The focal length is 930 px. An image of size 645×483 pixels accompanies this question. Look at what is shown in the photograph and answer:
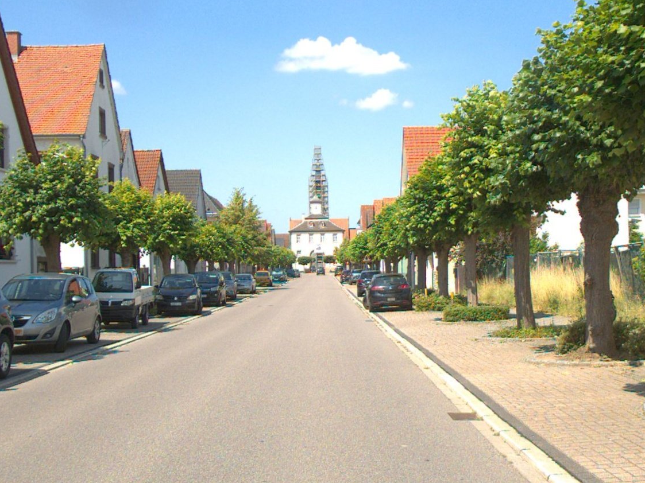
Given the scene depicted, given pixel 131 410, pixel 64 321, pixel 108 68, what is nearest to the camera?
pixel 131 410

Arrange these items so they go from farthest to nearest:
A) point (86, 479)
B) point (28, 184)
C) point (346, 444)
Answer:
point (28, 184) → point (346, 444) → point (86, 479)

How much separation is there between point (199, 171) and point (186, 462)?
2801 inches

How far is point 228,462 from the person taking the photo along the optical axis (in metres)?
7.57

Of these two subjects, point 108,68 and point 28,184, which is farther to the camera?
point 108,68

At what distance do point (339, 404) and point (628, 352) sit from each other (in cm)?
588

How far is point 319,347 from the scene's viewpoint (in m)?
19.1

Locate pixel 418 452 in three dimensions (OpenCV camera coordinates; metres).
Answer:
(0.85, 1.77, 8.08)

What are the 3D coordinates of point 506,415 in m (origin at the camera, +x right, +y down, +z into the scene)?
(1.99, 1.80, 9.96)

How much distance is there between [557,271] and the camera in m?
31.0

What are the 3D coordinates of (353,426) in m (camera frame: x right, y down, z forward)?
(0.32, 1.79, 9.35)

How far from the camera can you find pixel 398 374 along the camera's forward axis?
14.0 meters

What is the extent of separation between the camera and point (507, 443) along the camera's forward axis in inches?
334

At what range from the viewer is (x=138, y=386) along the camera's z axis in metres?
13.1

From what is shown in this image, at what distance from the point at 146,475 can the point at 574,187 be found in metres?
9.87

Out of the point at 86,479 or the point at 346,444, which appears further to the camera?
the point at 346,444

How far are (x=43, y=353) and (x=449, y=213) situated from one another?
40.5ft

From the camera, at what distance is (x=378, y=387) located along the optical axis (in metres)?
12.4

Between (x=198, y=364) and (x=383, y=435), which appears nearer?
(x=383, y=435)

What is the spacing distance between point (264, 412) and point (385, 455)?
8.27 feet

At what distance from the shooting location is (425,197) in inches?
1037

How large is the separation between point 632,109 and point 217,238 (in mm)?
50722

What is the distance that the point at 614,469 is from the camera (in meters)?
6.99
